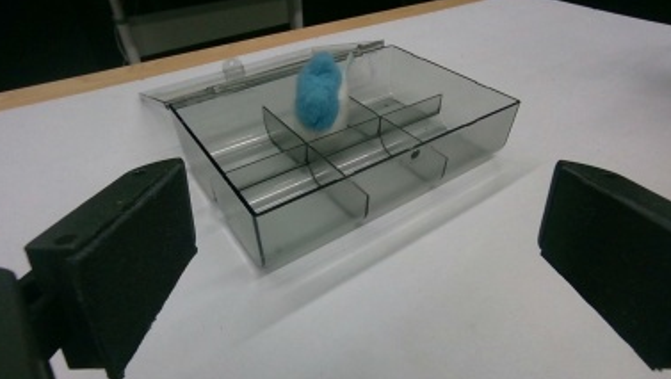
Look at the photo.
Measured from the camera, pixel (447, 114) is 290 mm away.
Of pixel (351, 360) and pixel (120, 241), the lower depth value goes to pixel (120, 241).
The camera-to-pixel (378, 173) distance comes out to 194 mm.
